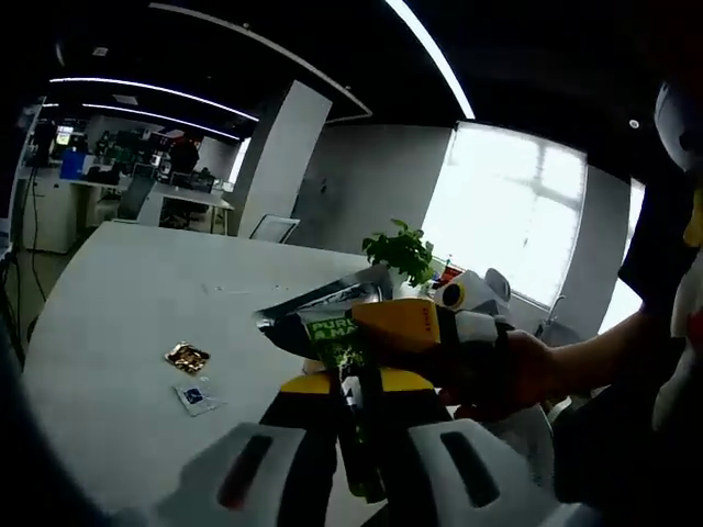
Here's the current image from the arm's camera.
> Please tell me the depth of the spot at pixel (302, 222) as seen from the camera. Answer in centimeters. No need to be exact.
about 388 centimeters
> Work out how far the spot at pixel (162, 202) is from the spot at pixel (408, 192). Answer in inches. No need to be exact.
about 111 inches
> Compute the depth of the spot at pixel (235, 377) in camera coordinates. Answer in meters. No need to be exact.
about 0.30 meters
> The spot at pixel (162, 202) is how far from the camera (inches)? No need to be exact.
about 63 inches
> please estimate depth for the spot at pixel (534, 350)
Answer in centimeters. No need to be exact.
about 14 centimeters
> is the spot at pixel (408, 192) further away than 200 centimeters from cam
yes
